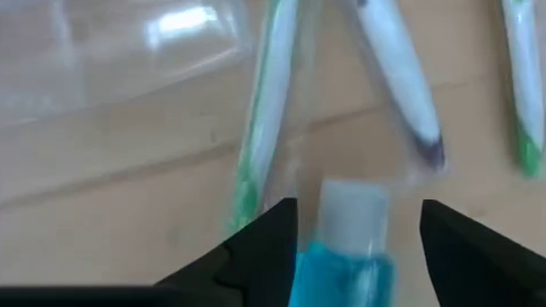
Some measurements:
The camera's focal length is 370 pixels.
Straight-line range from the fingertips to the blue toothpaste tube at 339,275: 0.8 inches.
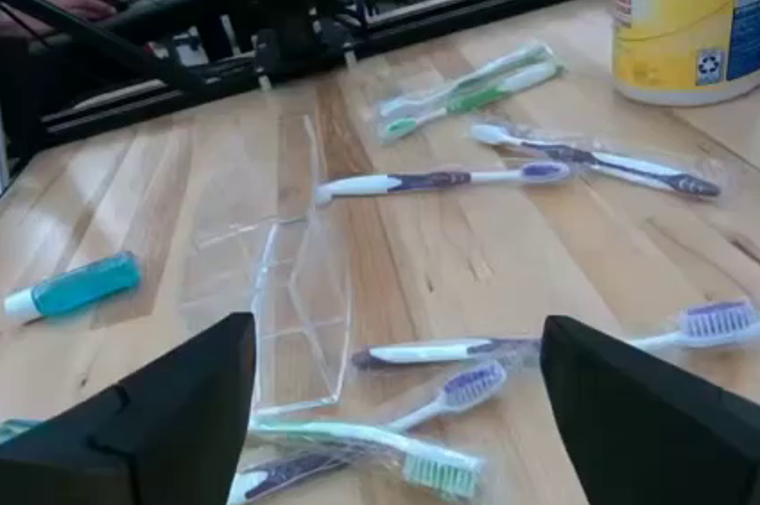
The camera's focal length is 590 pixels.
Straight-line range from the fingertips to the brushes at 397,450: 6.0 inches.
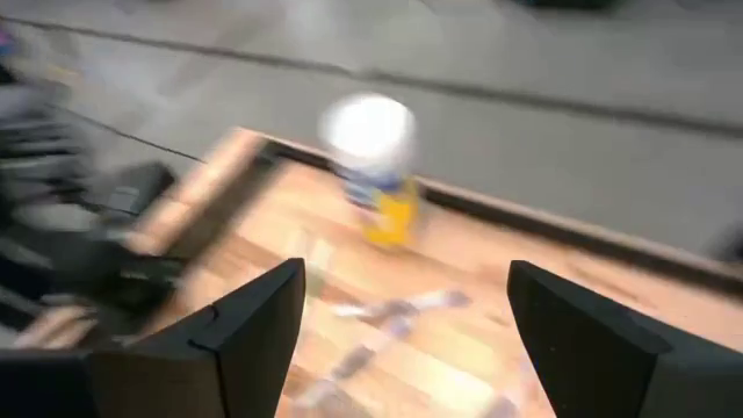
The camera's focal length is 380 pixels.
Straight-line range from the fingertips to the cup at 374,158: 13.3 inches.
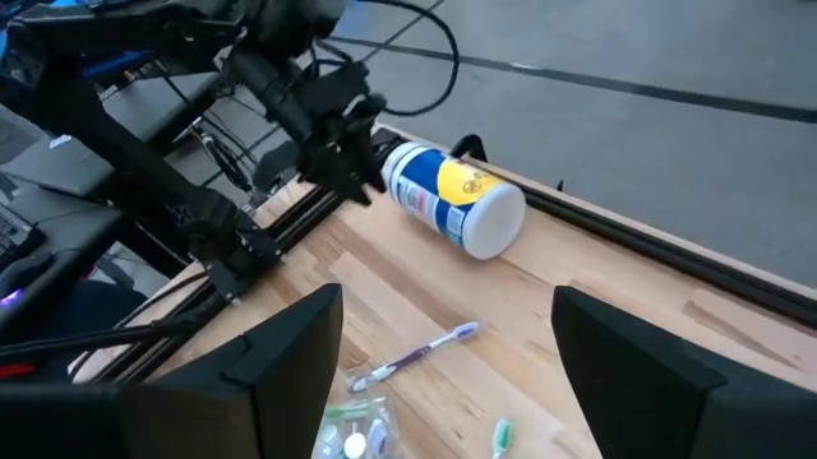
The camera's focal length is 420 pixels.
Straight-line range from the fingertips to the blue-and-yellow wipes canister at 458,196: 17.3 inches.
